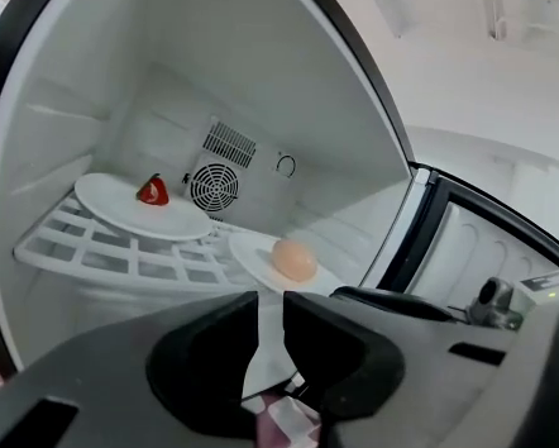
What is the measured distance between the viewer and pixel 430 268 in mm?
227

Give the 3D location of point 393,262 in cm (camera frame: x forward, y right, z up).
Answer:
(25.2, 16.3, -5.8)

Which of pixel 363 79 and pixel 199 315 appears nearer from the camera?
pixel 199 315

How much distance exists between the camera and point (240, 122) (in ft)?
0.887

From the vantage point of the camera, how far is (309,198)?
0.371 meters

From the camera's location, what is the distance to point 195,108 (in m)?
0.223

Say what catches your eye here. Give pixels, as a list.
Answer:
- wire shelf (84,247)

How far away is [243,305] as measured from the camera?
0.089 meters

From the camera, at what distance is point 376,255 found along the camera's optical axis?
272 millimetres

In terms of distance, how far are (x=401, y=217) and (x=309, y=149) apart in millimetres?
182

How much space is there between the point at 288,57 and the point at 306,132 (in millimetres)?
133

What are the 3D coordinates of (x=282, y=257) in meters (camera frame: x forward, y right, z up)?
(0.204, 0.003, -0.036)

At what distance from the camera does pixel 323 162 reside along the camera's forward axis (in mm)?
341

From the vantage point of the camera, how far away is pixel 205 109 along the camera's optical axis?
23.2cm

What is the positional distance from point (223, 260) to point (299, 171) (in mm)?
263

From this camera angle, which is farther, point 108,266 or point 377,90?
point 377,90

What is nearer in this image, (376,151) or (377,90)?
(377,90)

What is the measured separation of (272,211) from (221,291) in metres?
0.262
